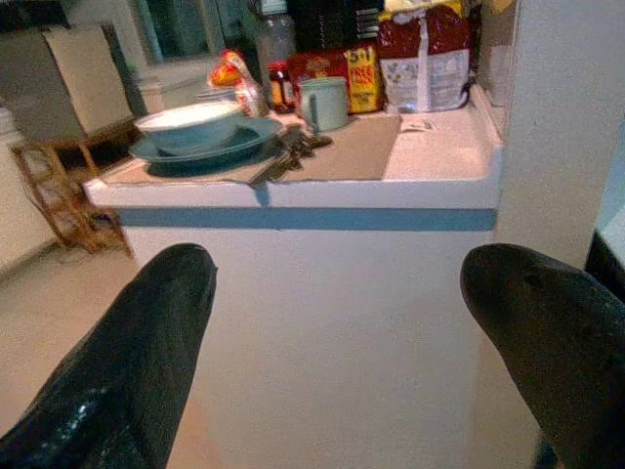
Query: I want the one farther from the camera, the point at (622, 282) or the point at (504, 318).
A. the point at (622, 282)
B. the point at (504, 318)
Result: A. the point at (622, 282)
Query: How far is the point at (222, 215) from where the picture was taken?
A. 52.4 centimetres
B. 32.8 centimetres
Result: A. 52.4 centimetres
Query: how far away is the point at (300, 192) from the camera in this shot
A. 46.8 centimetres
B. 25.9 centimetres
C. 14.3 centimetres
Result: A. 46.8 centimetres
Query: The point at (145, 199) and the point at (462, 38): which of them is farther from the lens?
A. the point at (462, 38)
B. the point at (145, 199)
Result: A. the point at (462, 38)
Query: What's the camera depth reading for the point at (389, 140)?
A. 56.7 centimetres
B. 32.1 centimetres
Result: A. 56.7 centimetres
